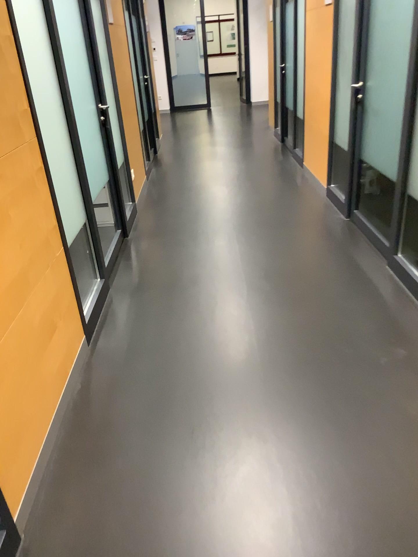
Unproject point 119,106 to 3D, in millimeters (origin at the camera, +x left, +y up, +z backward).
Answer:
(762, 1431, -3988)

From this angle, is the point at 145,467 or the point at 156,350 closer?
the point at 145,467

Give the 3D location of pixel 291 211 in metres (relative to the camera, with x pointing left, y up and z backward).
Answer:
(-0.73, 0.54, -4.06)

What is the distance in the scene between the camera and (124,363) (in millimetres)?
2275

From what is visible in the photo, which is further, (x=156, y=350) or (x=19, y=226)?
(x=156, y=350)

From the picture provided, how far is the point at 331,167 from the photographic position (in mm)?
4191

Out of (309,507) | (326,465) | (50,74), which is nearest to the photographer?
(309,507)

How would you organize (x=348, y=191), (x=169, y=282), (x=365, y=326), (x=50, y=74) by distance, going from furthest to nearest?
(x=348, y=191), (x=169, y=282), (x=365, y=326), (x=50, y=74)

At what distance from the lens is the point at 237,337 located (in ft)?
7.86

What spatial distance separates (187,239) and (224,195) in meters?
1.10

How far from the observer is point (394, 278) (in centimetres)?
277

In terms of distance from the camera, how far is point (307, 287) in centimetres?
280

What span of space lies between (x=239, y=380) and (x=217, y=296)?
0.79 meters

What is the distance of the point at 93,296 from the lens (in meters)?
2.77

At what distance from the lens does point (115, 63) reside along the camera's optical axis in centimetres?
388

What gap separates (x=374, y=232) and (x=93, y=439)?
2462 mm

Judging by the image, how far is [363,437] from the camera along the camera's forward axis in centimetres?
174

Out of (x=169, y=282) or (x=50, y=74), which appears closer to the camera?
(x=50, y=74)

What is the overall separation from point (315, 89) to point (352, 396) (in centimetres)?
314

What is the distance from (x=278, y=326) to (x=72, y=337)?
1.05m

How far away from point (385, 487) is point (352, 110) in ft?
8.82

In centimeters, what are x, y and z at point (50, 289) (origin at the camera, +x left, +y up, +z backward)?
(66, -7, -192)

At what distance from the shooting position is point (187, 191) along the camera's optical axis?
481 cm
